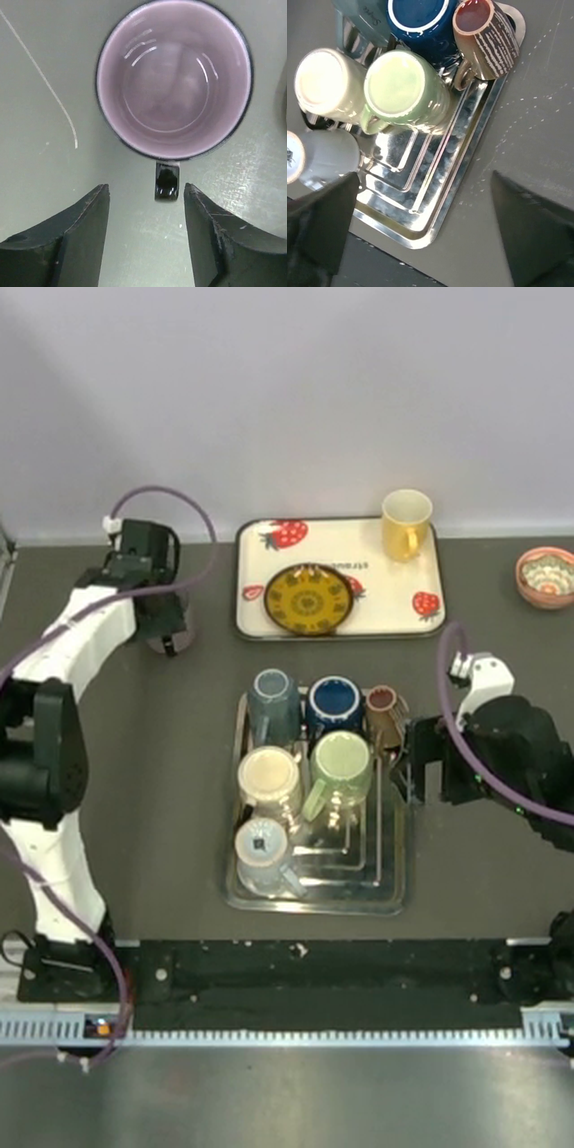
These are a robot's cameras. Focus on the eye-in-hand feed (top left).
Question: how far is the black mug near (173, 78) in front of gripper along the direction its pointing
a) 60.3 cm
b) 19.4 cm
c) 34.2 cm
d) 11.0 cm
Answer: d

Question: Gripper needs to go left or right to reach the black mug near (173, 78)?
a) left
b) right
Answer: b

